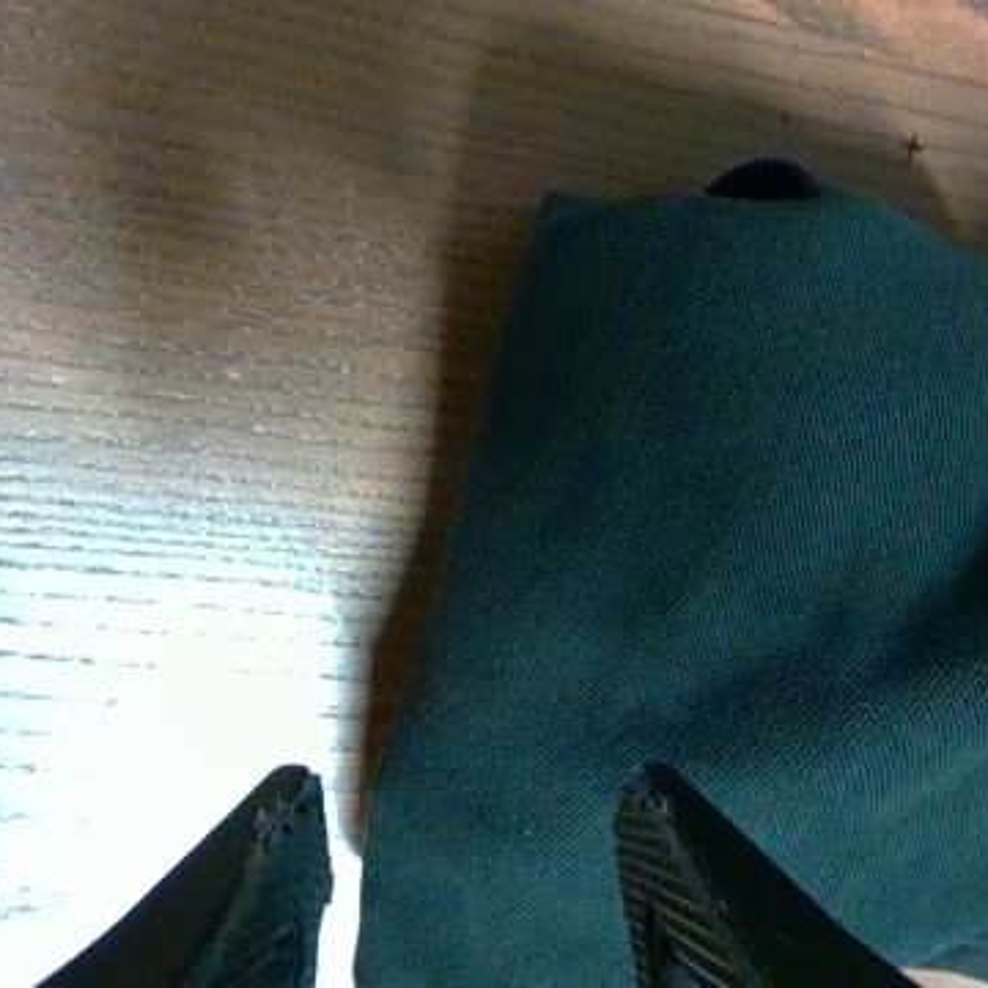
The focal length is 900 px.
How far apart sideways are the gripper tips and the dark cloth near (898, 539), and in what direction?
Approximately 0.067 m to the right.

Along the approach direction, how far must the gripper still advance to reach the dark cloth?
Around 0.052 m forward.

